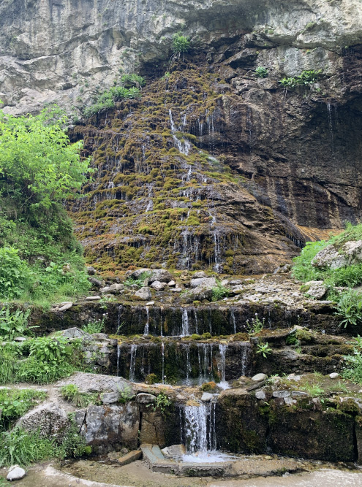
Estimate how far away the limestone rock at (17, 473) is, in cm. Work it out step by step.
Edge pixels: (7, 474), (26, 474)
Physical span ≈ 20.9 cm
Span in pixels = 26 - 7 = 19 px
Focal length ≈ 360 px
Distance from the camera = focal length * physical span / span in pixels = 360 * 20.9 / 19 = 396.0 cm
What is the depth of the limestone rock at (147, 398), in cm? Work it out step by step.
Edge pixels: (135, 397), (156, 400)
Physical span ≈ 32.0 cm
Span in pixels = sqrt((156 - 135)^2 + (400 - 397)^2) = 21 px
Distance from the camera = focal length * physical span / span in pixels = 360 * 32.0 / 21 = 548.6 cm
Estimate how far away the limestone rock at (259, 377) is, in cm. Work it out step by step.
Edge pixels: (251, 379), (267, 375)
Physical span ≈ 28.3 cm
Span in pixels = sqrt((267 - 251)^2 + (379 - 375)^2) = 16 px
Distance from the camera = focal length * physical span / span in pixels = 360 * 28.3 / 16 = 636.8 cm
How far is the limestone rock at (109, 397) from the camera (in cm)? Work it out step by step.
Edge pixels: (100, 399), (120, 396)
Physical span ≈ 30.3 cm
Span in pixels = sqrt((120 - 100)^2 + (399 - 396)^2) = 20 px
Distance from the camera = focal length * physical span / span in pixels = 360 * 30.3 / 20 = 545.4 cm
